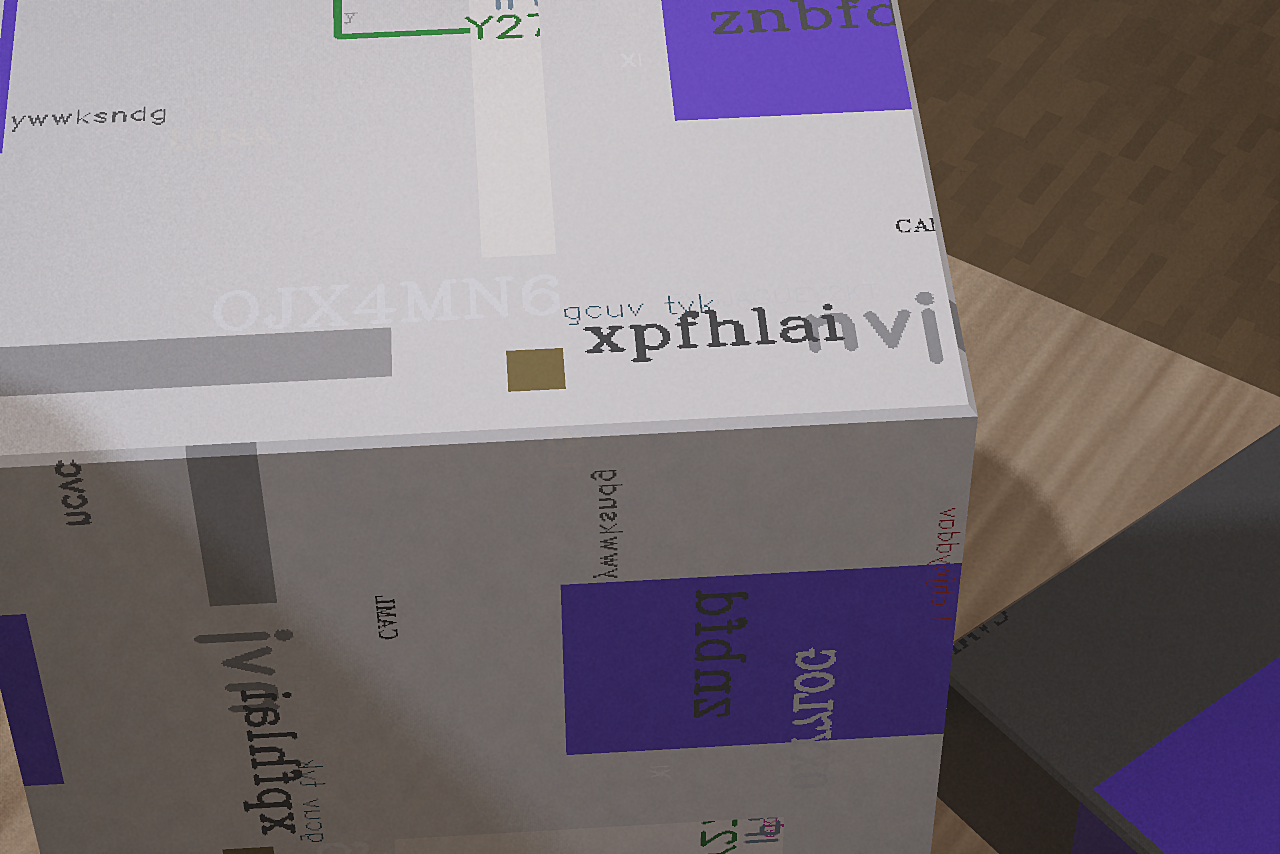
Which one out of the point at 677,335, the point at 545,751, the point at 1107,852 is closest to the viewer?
the point at 677,335

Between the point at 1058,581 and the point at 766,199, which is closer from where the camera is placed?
the point at 766,199

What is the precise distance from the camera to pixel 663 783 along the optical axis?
328 mm

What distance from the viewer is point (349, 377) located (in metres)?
0.29

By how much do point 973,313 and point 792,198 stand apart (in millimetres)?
225

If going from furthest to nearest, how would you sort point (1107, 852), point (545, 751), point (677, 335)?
point (1107, 852), point (545, 751), point (677, 335)

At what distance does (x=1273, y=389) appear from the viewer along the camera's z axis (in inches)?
69.84

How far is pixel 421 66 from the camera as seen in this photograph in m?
0.32

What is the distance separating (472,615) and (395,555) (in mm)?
12

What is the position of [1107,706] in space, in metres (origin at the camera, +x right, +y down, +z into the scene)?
(0.065, 0.039, 0.439)

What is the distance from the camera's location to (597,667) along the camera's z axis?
1.029 feet

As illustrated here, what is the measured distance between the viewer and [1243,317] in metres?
1.81

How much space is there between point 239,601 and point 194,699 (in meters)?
0.02

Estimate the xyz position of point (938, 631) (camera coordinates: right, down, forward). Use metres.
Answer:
(0.029, 0.020, 0.313)

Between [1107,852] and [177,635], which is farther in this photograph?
[1107,852]

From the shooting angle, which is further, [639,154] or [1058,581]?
[1058,581]

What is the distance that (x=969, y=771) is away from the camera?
1.478 ft

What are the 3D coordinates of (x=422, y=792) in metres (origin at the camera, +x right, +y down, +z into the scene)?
(-0.022, 0.038, 0.327)

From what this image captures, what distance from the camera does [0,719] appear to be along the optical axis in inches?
18.64

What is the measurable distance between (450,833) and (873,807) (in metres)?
0.04

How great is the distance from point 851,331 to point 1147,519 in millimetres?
176

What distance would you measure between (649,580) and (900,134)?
0.170ft

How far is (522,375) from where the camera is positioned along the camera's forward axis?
11.55 inches
